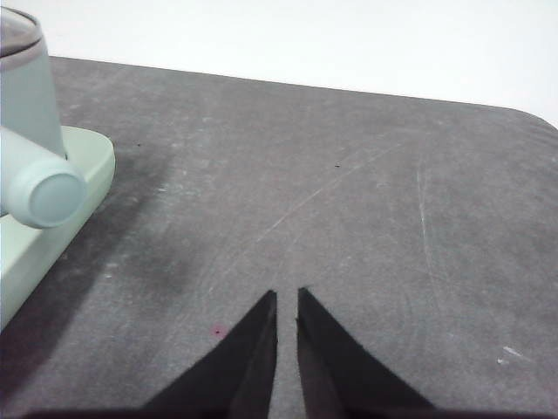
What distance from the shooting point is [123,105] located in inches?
20.57

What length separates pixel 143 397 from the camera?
203mm

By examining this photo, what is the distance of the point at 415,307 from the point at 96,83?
538 millimetres

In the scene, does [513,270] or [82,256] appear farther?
[513,270]

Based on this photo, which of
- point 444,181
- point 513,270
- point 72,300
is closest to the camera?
point 72,300

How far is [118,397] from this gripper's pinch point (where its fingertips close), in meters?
0.141

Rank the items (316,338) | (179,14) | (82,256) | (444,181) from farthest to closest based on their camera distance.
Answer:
(179,14) > (444,181) > (82,256) > (316,338)

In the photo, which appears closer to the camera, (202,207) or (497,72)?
(202,207)

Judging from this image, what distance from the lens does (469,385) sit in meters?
0.237

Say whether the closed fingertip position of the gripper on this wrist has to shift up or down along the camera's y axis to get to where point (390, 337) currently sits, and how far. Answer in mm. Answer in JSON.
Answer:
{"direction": "down", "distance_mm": 55}

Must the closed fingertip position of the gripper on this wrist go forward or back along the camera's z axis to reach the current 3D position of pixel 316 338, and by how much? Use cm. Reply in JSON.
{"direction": "back", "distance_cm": 3.4}

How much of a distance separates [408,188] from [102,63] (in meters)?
0.542

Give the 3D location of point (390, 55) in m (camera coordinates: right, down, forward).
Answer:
(0.171, -0.251, 0.648)

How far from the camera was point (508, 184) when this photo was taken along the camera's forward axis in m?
0.461

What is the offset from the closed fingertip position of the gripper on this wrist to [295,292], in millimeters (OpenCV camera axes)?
(6, 31, 159)

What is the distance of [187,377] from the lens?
7.5cm

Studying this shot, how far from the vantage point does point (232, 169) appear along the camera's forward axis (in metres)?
0.416

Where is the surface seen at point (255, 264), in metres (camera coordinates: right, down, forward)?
(-0.024, 0.043, 0.303)

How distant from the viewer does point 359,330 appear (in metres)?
0.262

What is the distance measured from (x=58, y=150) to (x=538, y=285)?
37.6cm

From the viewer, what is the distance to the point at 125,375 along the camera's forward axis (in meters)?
0.218

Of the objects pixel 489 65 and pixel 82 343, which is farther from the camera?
pixel 489 65

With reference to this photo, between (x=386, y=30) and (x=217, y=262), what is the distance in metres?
0.508

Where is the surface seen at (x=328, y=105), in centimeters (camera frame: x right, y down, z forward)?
(6.6, -16.2, 61.8)

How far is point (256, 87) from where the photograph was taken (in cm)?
64.8

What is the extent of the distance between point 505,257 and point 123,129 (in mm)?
424

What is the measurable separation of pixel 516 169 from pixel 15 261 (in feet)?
1.721
